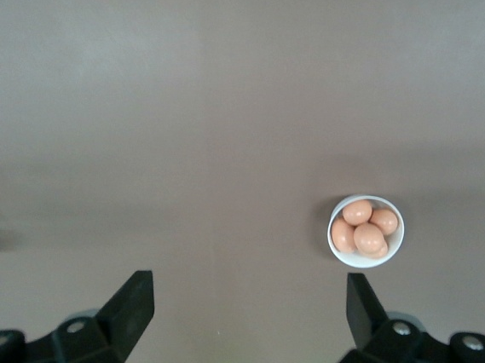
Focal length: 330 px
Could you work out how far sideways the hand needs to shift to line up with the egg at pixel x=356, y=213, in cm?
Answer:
Right: 13.7 centimetres
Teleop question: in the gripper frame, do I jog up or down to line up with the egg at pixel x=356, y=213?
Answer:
Down
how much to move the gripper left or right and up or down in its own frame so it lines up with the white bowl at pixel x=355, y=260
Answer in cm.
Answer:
Right: 14.1 centimetres, down: 14.0 centimetres
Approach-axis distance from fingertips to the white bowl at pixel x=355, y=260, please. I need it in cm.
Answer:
Around 34.2 centimetres
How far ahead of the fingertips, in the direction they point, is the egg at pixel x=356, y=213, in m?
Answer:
Around 0.328 metres
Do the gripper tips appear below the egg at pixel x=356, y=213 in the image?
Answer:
Yes
